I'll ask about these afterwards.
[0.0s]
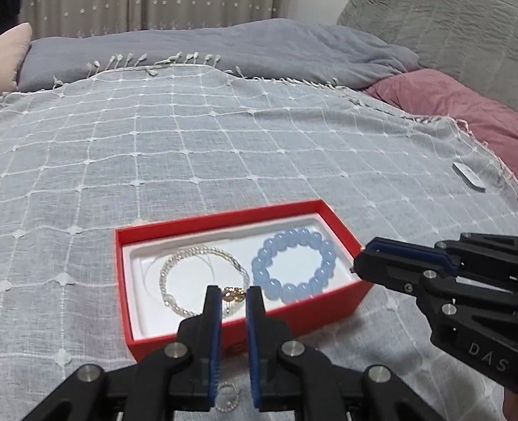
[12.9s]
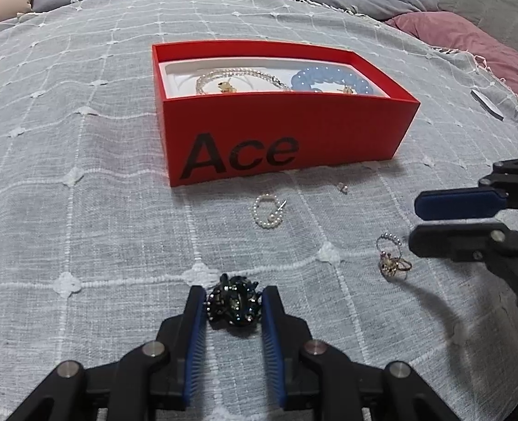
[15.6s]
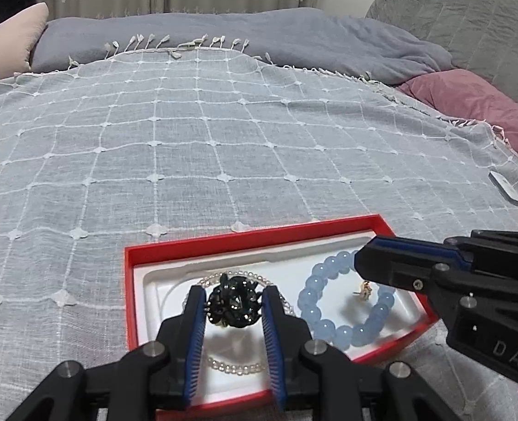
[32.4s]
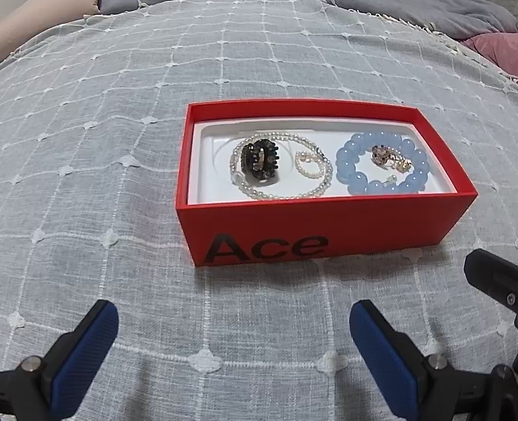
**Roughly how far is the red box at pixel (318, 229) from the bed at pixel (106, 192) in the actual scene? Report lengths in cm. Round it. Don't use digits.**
Sixteen centimetres

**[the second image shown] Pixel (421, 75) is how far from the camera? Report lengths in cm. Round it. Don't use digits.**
Forty-one centimetres

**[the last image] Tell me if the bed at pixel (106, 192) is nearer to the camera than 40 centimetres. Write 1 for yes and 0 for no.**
1

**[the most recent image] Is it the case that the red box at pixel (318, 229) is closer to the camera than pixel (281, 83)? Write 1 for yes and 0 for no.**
1

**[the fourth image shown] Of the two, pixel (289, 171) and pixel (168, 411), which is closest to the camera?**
Pixel (168, 411)

